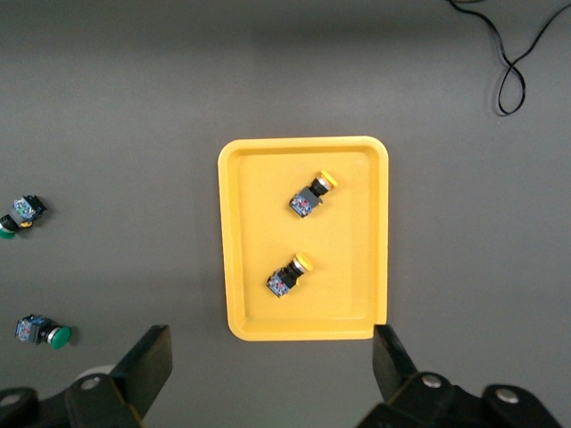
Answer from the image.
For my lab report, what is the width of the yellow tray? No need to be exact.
roughly 26 cm

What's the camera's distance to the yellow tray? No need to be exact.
roughly 59 cm

